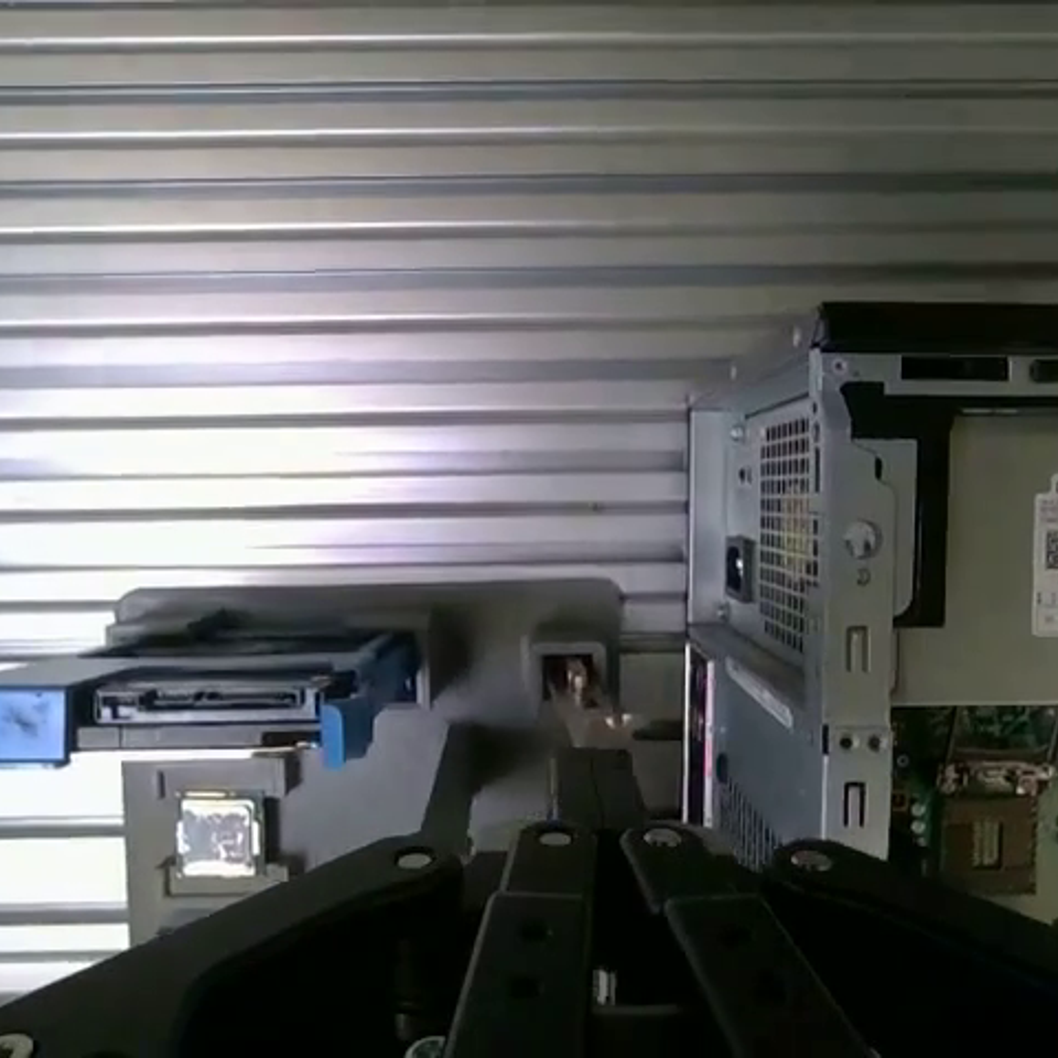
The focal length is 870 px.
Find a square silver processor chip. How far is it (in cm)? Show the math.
Location: (221, 827)
Endpoints: (177, 836), (261, 836)
Apparent size = 261 - 177 = 84 px
True size ~ 3.5 cm
Distance from the camera = focal length * true size / apparent size = 870 * 3.5 / 84 = 36.2 cm
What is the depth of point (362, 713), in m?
0.228
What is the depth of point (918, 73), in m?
0.365
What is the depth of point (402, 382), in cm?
37.2
